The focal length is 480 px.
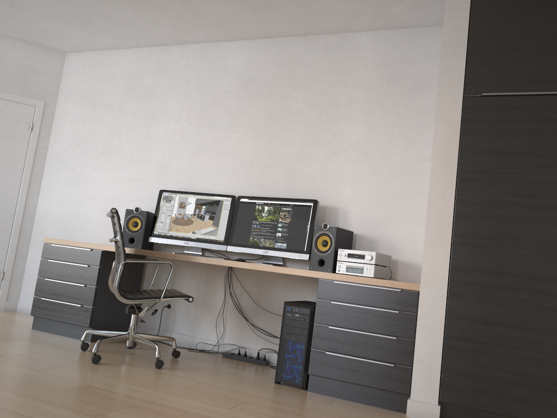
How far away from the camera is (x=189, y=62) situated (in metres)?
4.47

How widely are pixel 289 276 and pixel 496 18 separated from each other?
226cm

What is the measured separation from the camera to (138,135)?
455cm

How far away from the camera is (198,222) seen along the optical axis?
3.98 metres

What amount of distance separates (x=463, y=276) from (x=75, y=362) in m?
2.40

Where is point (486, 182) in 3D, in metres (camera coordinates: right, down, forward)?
(1.20, -0.15, 2.79)

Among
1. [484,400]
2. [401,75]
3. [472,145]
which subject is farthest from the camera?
[401,75]

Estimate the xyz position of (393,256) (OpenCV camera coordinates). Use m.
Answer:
(0.83, 0.35, 3.51)

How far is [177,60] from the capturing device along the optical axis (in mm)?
4532

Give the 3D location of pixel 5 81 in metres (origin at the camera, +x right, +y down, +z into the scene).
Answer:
(-2.74, -1.28, 4.85)

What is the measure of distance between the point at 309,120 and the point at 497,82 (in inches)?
59.1

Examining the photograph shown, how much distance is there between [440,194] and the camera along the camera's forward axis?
2873mm

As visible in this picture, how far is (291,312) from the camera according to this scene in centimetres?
332

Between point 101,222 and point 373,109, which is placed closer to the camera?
point 373,109

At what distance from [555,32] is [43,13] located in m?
4.02

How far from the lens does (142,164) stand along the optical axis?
14.7 ft

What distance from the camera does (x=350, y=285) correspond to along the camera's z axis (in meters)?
2.99

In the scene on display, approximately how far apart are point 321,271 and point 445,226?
31.6 inches

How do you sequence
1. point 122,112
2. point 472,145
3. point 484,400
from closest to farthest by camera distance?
point 484,400, point 472,145, point 122,112

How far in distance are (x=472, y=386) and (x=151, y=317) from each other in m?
2.65

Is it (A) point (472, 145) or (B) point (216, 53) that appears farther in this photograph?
(B) point (216, 53)

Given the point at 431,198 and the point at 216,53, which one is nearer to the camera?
the point at 431,198

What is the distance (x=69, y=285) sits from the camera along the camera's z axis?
380 centimetres
